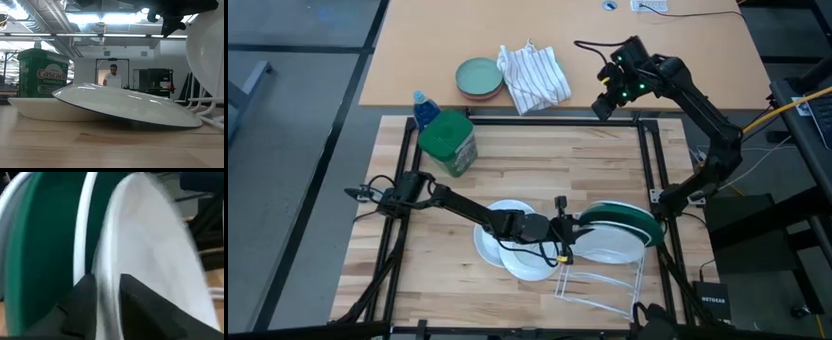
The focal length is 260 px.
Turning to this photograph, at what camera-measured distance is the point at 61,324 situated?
6.3cm

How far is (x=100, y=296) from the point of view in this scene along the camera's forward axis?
10.3 cm

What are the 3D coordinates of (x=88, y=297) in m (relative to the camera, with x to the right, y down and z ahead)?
(-0.008, 0.013, 0.081)

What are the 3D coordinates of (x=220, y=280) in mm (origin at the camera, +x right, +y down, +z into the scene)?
(157, 36, 407)

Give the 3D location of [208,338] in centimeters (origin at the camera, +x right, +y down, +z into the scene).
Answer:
(2.1, 1.8, 6.2)

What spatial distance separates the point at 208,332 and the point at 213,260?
0.39 metres

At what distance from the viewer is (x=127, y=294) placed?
8.6 centimetres

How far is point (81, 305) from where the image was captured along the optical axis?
0.07 metres

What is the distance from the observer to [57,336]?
0.189 feet

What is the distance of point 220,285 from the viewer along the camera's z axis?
0.40m

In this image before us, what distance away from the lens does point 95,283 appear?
9.6cm

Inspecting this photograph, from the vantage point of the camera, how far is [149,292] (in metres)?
0.09

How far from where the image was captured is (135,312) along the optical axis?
78mm
